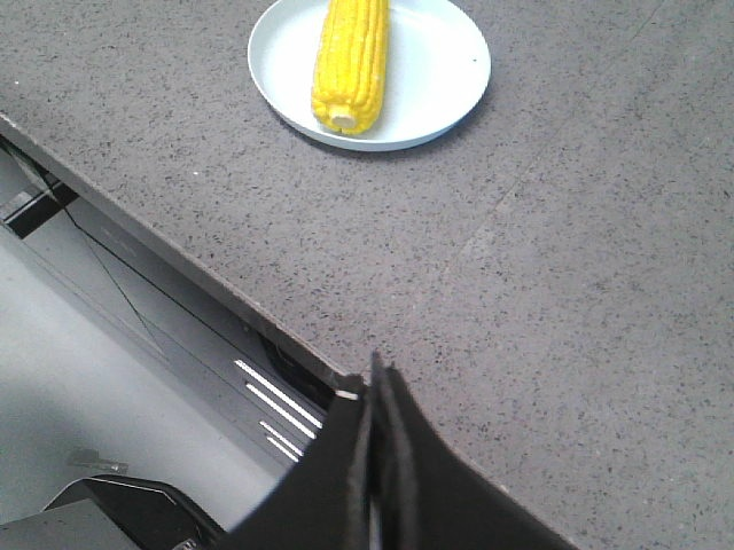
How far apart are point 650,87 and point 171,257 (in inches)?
15.34

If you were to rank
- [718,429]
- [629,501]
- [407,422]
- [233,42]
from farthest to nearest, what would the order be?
1. [233,42]
2. [718,429]
3. [629,501]
4. [407,422]

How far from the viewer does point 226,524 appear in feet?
3.438

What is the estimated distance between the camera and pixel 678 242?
0.380 metres

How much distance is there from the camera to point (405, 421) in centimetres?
9.1

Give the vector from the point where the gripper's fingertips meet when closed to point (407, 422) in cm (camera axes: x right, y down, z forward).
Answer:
(0.4, -0.6, -2.6)

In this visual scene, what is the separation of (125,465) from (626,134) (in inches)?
41.48

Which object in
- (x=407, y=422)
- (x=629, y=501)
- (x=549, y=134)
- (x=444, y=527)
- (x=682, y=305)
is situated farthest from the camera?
(x=549, y=134)

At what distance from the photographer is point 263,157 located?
0.397 meters

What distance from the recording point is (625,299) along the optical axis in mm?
355

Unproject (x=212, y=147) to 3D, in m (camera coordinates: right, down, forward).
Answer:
(-0.106, -0.081, 0.399)

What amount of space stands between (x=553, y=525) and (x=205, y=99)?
357 millimetres

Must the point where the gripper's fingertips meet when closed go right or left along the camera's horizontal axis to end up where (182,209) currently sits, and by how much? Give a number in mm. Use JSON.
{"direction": "left", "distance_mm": 121}

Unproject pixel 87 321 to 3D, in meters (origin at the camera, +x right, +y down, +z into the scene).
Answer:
(-0.596, 0.129, 1.229)

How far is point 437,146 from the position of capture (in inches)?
16.18

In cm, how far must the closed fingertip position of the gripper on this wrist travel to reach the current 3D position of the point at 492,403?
21.7

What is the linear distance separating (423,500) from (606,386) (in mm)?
290

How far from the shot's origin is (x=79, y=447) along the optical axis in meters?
1.107

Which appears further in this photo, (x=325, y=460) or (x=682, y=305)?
(x=682, y=305)

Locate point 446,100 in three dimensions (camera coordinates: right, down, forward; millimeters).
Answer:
(63, -122, 427)

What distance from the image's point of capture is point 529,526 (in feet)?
0.213

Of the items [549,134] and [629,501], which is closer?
[629,501]

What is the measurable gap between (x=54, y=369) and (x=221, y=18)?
3.204ft

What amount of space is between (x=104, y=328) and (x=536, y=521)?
113.6 centimetres

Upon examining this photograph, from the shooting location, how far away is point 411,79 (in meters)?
0.440

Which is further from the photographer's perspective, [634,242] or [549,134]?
[549,134]

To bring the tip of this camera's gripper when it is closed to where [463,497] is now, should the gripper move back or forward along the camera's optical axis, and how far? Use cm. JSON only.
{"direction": "back", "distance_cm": 4.6}
